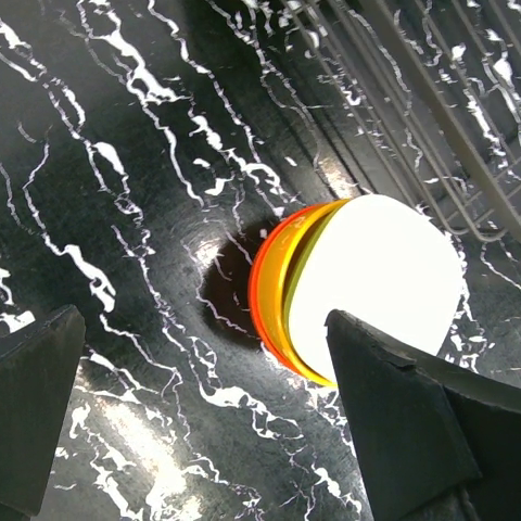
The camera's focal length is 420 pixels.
Do we move right or left to line up with the yellow bowl at x=269, y=274? Answer: Right.
By how much should the gripper move forward to bring its tips level with the yellow bowl at x=269, y=274, in centimetres? Answer: 6.8 cm.
